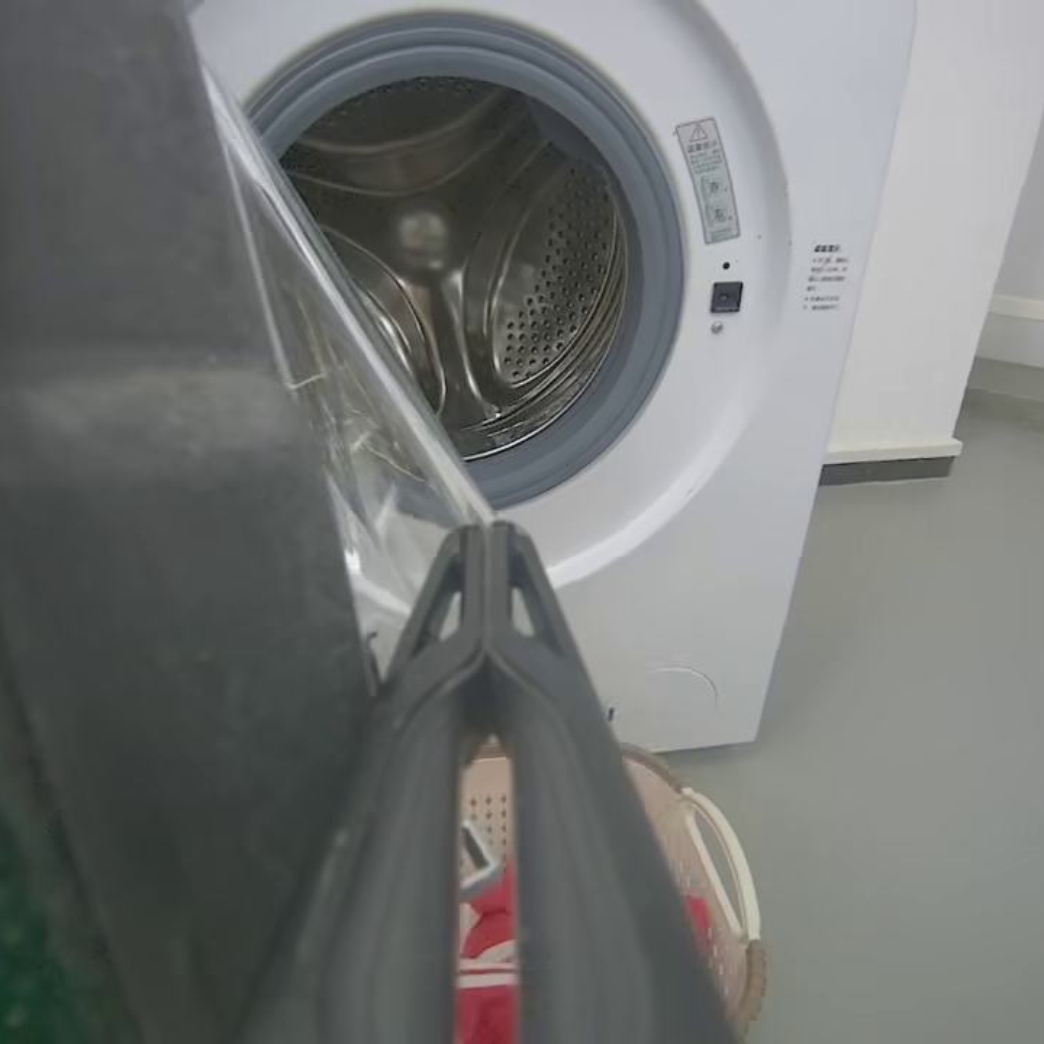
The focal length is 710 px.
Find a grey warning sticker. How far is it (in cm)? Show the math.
Pixel: (702, 147)
Edge pixels: (694, 122), (726, 238)
Apparent span = √((726 - 694)² + (238 - 122)²) = 120 px
Actual span ≈ 8.0 cm
Distance from the camera = focal length × actual span / apparent span = 710 × 8.0 / 120 = 47.3 cm
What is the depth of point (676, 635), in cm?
65.5
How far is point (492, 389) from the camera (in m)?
0.93
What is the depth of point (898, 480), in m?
1.33
